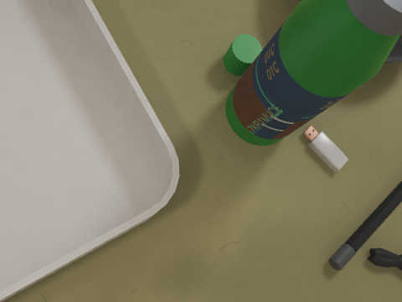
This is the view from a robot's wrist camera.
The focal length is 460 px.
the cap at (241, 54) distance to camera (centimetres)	25.9
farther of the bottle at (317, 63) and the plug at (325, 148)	plug
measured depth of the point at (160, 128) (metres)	0.226
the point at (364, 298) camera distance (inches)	10.2
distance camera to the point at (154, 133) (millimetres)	234
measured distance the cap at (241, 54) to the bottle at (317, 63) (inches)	3.6
